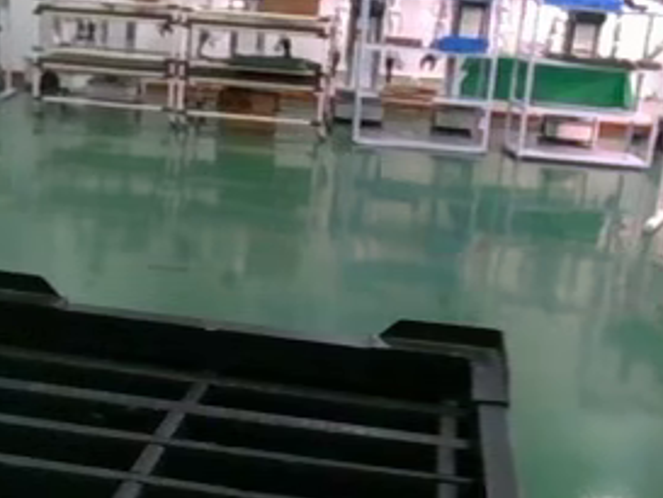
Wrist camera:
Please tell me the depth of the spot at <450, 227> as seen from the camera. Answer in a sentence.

The distance from the camera to the spot at <450, 227> comes out to 4.34 metres.

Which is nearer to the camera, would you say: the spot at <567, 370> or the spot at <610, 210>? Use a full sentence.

In this photo, of the spot at <567, 370> and the spot at <610, 210>, the one closer to the camera is the spot at <567, 370>.

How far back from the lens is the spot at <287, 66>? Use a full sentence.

Looking through the camera, the spot at <287, 66> is about 5.85 metres away.

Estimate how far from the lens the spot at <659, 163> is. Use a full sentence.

In camera coordinates, the spot at <659, 163> has a depth of 6.11 metres.

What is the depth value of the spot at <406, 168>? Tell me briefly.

The depth of the spot at <406, 168> is 5.40 metres.

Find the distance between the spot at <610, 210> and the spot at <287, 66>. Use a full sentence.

The straight-line distance between the spot at <610, 210> and the spot at <287, 66> is 2.10 metres.

